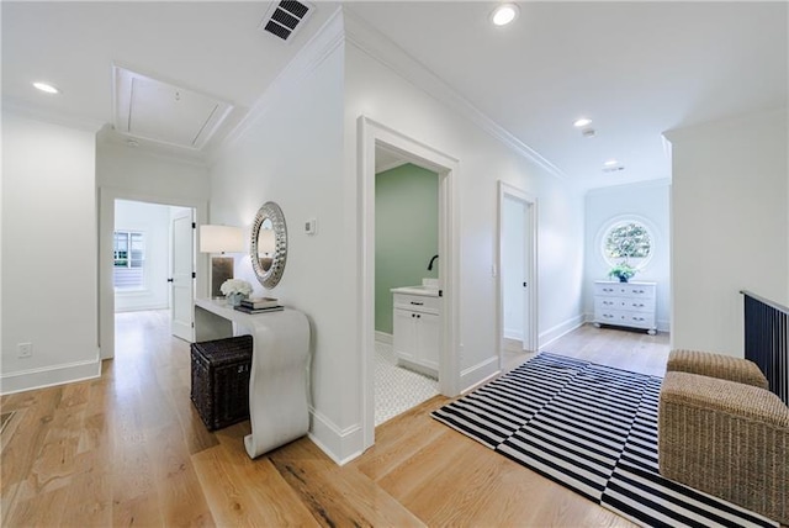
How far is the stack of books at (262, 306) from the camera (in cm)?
228.7
